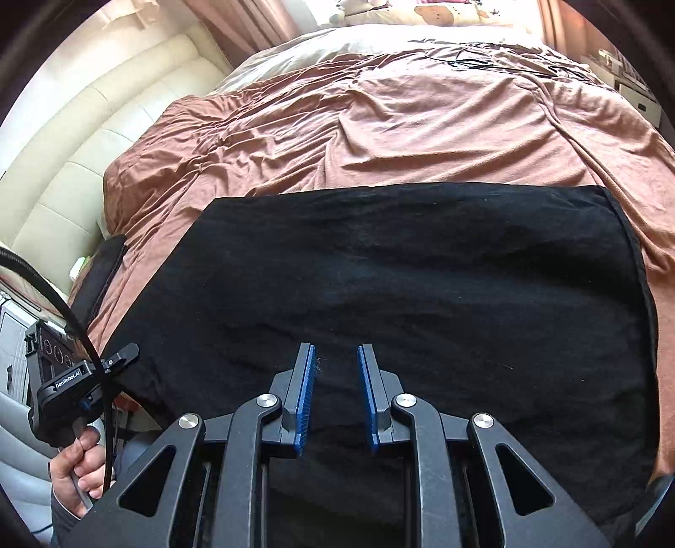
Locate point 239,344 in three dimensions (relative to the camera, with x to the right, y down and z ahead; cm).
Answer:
(-8.7, 5.4, 22.4)

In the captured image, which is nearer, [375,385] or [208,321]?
[375,385]

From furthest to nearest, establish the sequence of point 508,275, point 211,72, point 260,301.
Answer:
point 211,72, point 260,301, point 508,275

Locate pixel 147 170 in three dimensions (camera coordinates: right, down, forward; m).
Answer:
(-0.523, -0.316, 0.552)

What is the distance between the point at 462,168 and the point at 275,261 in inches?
8.92

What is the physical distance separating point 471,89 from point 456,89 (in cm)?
2.7

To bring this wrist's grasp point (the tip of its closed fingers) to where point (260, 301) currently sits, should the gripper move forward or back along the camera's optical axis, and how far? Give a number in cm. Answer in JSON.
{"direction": "forward", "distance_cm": 11.5}

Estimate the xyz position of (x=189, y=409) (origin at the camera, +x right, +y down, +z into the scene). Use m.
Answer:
(-0.132, 0.113, 0.196)

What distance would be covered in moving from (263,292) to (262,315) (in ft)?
0.08

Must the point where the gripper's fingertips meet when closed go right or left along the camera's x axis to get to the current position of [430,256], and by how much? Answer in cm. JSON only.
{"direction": "right", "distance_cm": 7.5}

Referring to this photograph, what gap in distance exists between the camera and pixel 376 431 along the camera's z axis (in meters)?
0.07

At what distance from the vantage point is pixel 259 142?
480 millimetres

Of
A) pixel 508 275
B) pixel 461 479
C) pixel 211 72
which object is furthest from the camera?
pixel 211 72

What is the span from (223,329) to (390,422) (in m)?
0.20

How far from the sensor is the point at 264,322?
0.23 m

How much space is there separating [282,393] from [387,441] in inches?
1.47

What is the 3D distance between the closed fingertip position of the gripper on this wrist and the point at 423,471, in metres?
0.08

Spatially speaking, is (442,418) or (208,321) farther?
(208,321)

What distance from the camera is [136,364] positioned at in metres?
0.24

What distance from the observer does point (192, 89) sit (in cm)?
93.1

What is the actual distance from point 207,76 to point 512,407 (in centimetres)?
166.9

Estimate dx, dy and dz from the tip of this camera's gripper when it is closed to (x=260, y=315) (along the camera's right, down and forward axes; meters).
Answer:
(-0.070, -0.007, 0.107)

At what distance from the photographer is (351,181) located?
0.30 metres

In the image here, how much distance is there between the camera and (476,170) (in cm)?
24.6

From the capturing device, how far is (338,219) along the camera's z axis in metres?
0.26

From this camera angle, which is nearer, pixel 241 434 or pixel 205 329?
pixel 241 434

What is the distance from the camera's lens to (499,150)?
24.0 cm
